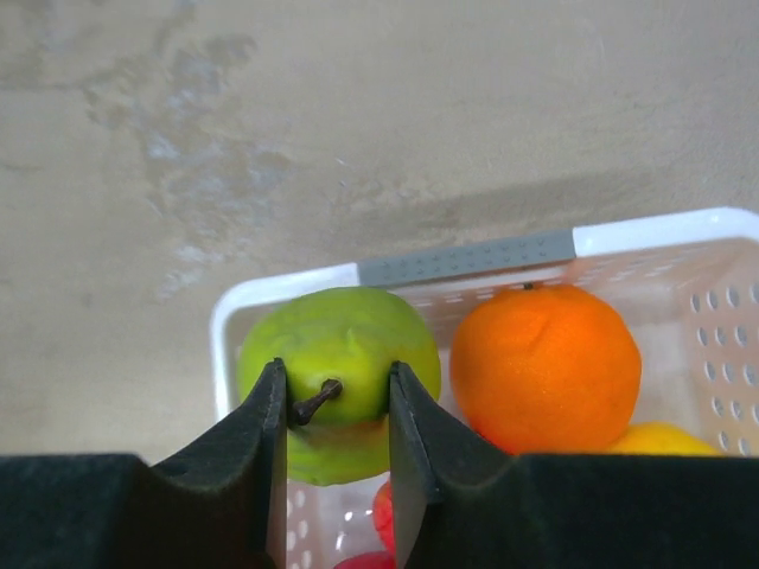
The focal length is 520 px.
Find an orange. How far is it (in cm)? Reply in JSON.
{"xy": [544, 368], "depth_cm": 19.0}
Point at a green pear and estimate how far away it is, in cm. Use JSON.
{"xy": [340, 338], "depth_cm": 14.6}
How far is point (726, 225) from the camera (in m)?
0.171
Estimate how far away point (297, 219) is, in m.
0.299
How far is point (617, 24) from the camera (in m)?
0.267
